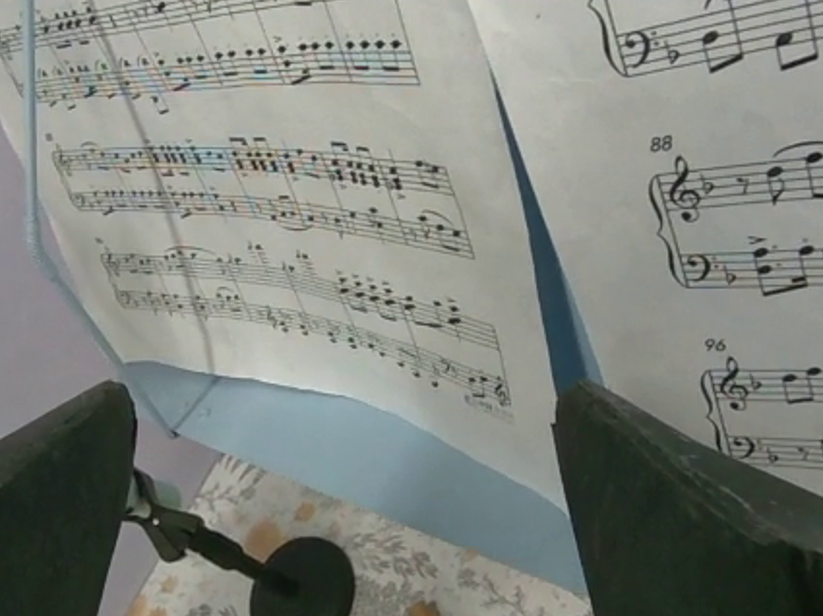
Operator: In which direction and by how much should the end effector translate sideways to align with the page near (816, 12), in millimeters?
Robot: In the left-right direction, the page near (816, 12) is displaced from the claw by 63 millimeters to the right.
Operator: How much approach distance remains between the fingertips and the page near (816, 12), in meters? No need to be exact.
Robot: The approach depth from the fingertips to the page near (816, 12) is about 0.02 meters.
